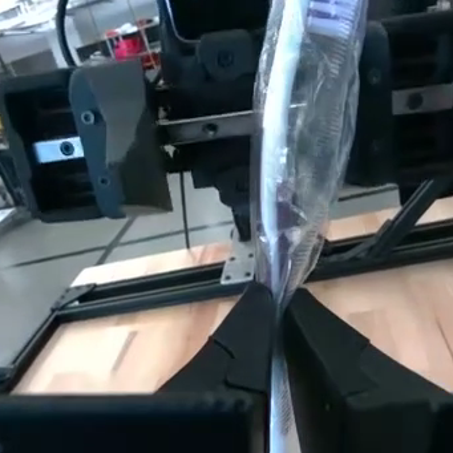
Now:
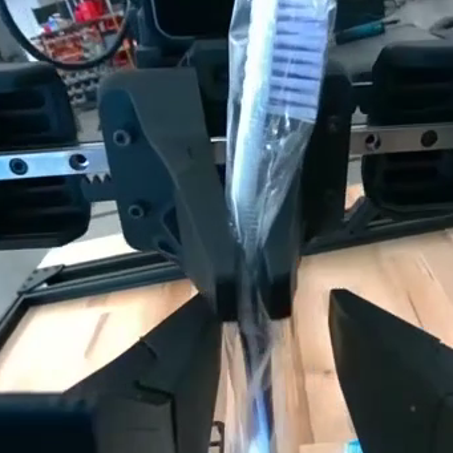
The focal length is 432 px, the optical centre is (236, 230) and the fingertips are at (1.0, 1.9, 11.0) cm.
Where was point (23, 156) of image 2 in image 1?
[71, 139]
